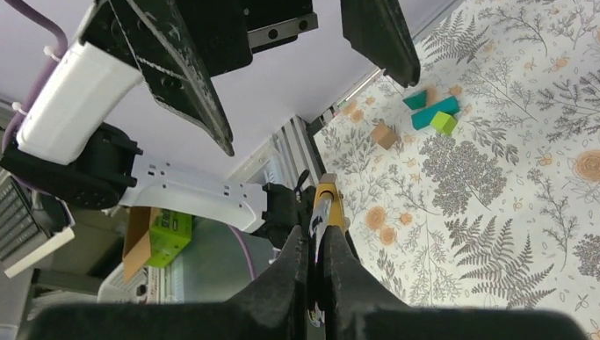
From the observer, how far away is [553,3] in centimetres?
53.9

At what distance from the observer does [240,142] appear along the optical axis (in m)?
0.913

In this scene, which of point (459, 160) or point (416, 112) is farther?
point (416, 112)

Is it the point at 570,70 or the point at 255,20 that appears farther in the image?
the point at 570,70

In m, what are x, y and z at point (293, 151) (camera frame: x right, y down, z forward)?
(-0.013, -0.040, 0.839)

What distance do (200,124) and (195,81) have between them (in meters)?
0.031

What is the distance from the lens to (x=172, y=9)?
16.2 cm

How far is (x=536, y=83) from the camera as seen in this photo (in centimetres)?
51.2

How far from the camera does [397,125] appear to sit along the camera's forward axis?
2.164 feet

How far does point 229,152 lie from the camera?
0.547 feet

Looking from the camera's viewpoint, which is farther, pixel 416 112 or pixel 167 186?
pixel 416 112

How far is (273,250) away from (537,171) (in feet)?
1.602

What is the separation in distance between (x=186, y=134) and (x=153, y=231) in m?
0.254

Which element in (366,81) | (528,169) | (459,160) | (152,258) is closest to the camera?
(528,169)

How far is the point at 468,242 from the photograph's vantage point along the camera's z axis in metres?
0.492

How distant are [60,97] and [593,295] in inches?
22.24

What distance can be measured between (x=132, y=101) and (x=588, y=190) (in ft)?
2.511

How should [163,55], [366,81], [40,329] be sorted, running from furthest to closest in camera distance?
[366,81] → [163,55] → [40,329]

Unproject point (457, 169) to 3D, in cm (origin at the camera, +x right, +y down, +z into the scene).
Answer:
(23.1, -0.1, 54.6)

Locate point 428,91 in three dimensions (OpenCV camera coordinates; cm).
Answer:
(21.8, -13.3, 63.9)

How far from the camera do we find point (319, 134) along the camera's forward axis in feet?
2.621

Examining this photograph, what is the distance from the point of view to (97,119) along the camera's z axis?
39.0 centimetres

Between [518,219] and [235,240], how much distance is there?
1.943ft
